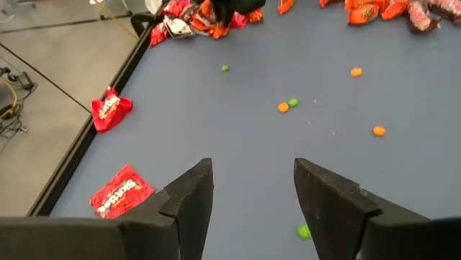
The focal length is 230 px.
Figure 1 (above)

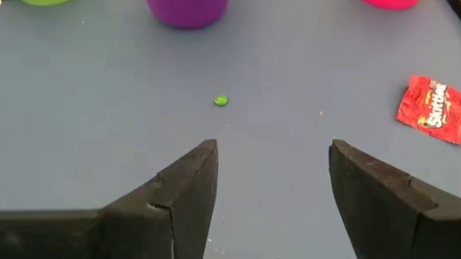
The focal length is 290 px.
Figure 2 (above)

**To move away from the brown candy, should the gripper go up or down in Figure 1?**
down

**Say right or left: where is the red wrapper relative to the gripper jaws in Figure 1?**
left

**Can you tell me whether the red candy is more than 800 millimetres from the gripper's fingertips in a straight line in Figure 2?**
No.

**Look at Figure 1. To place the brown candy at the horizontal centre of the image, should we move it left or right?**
left

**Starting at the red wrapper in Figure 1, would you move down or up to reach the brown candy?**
up

